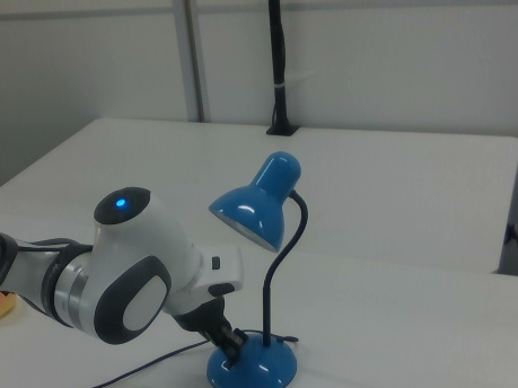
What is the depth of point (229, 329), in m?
0.940
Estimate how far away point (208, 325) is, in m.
0.918
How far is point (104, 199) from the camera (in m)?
0.800
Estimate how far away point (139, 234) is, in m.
0.769
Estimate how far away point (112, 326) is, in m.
0.765
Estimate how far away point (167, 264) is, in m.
0.811
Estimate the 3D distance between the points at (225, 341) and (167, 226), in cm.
25.5
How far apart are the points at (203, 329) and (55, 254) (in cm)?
22.6
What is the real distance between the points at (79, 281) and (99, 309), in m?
0.046
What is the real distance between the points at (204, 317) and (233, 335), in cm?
5.8
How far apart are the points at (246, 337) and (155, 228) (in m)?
0.241
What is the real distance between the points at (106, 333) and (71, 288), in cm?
6.7
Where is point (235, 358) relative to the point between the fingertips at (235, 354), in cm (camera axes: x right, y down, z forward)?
-0.1, 0.3, -2.0
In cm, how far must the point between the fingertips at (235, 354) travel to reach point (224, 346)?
5.8
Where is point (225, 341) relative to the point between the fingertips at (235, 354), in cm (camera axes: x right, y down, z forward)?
-1.7, -2.6, -5.6
